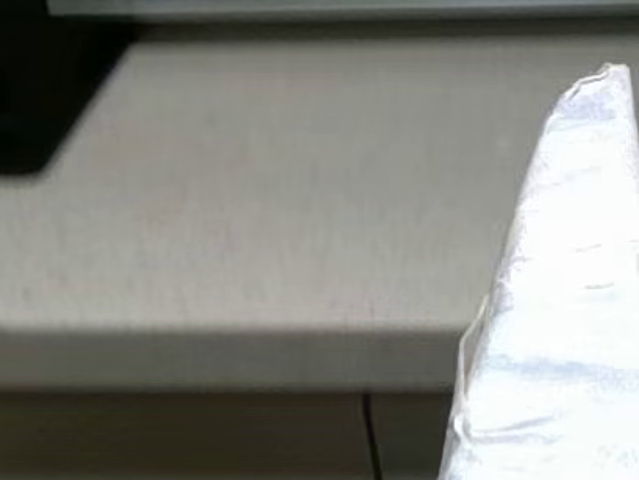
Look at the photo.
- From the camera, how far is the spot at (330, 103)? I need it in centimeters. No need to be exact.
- Around 56 cm.
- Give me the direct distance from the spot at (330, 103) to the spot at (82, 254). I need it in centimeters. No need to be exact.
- They're about 15 cm apart.
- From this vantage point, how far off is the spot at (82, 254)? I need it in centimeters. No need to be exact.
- That's 49 cm.
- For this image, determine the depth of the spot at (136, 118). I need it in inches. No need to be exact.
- Somewhere near 23 in.
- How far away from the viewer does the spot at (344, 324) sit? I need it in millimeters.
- Roughly 433 mm.
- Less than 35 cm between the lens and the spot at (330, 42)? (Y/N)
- N.
